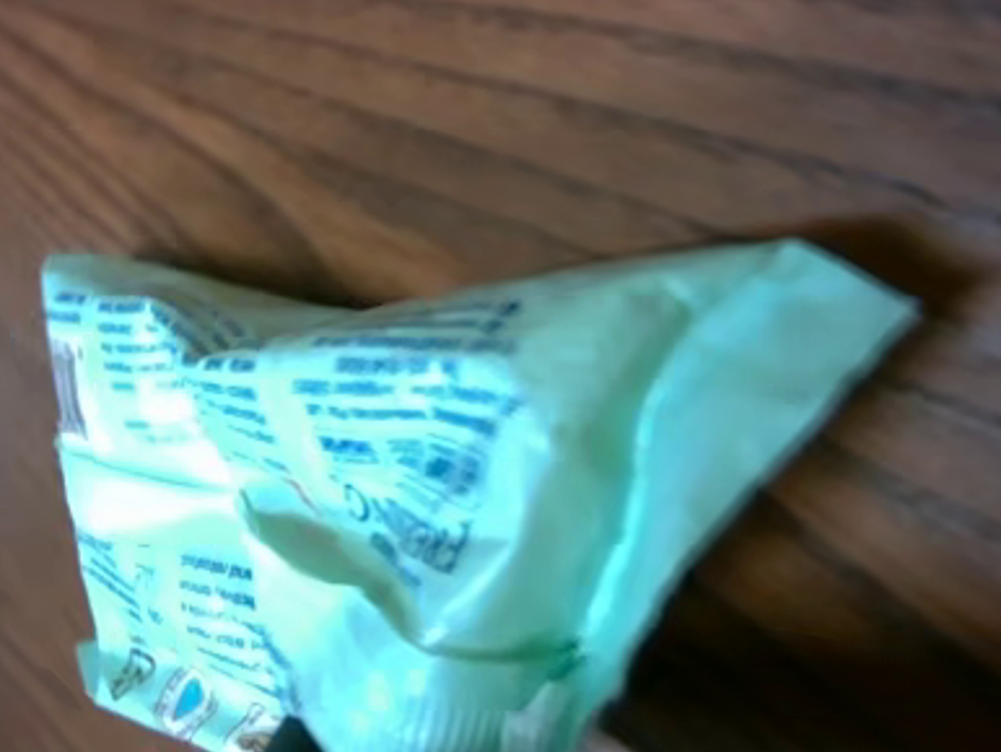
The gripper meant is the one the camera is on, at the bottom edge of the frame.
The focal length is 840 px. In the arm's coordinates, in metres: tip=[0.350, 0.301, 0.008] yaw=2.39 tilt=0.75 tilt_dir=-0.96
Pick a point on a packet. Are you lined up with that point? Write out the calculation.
Packet: pixel (405, 493)
Spot straight below the gripper: (511, 671)
Offset right in the image ~ 0.005 m (measured in the arm's xy plane; from this camera angle, the point appears left of the landing spot)
Offset up in the image ~ 0.032 m
Image right, in the arm's axes = (cos(yaw), sin(yaw)) = (cos(2.39), sin(2.39)) = (-0.731, 0.683)
Image up, in the arm's axes = (-sin(yaw), cos(yaw)) = (-0.683, -0.731)
Move = offset right * image right + offset up * image up = 0.005 * (-0.731, 0.683) + 0.032 * (-0.683, -0.731) = (-0.026, -0.020) m
Target = tip + move = (0.350, 0.301) + (-0.026, -0.020) = (0.324, 0.281) m
Distance to move = sqrt((-0.026)**2 + (-0.020)**2) = 0.033 m
Lined up (within 0.02 m)? 0.033 >= 0.02, so no
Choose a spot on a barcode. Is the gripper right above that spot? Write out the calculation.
Barcode: pixel (66, 351)
Spot straight below the gripper: (511, 671)
Offset right in the image ~ -0.072 m
Offset up in the image ~ 0.035 m
Image right, in the arm's axes = (cos(yaw), sin(yaw)) = (cos(2.39), sin(2.39)) = (-0.731, 0.683)
Image up, in the arm's axes = (-sin(yaw), cos(yaw)) = (-0.683, -0.731)
Move = offset right * image right + offset up * image up = -0.072 * (-0.731, 0.683) + 0.035 * (-0.683, -0.731) = (0.029, -0.075) m
Target = tip + move = (0.350, 0.301) + (0.029, -0.075) = (0.379, 0.226) m
Distance to move = sqrt(0.029**2 + (-0.075)**2) = 0.080 m
Lined up (within 0.02 m)? 0.080 >= 0.02, so no
